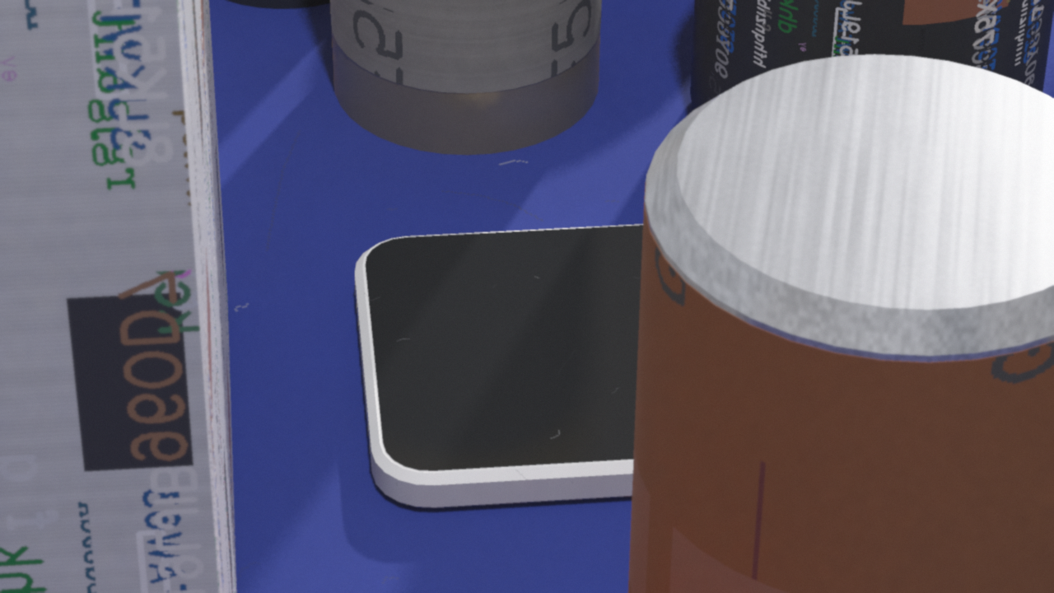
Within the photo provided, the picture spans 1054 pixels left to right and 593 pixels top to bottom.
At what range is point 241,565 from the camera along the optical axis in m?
0.506

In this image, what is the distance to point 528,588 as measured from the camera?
1.649 ft

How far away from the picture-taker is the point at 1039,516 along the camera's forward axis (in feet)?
1.265

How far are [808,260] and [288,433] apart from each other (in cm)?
18.3

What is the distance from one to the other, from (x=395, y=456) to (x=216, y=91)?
135 millimetres

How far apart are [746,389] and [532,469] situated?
0.472 feet

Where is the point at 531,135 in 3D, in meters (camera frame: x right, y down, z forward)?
(0.001, -0.033, 0.607)

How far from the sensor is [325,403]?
541 millimetres

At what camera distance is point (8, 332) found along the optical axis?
345 mm

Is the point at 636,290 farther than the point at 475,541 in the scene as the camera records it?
Yes

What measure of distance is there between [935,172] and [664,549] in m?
0.064

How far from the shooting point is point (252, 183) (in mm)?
597

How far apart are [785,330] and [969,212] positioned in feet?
0.105

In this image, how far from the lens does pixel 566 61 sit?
0.603 m

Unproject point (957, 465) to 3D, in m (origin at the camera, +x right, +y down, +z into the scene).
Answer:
(0.054, 0.021, 0.374)

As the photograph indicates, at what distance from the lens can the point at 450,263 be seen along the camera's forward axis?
0.562 metres

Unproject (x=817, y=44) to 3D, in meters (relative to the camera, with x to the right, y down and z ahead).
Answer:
(0.055, -0.048, 0.567)

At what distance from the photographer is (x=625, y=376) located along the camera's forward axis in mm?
535

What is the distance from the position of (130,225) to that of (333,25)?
0.278 meters

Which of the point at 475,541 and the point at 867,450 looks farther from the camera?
the point at 475,541

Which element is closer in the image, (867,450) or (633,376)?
(867,450)

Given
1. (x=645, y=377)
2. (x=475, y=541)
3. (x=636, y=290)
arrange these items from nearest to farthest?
(x=645, y=377) → (x=475, y=541) → (x=636, y=290)

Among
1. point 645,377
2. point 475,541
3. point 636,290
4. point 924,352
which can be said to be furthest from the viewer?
point 636,290
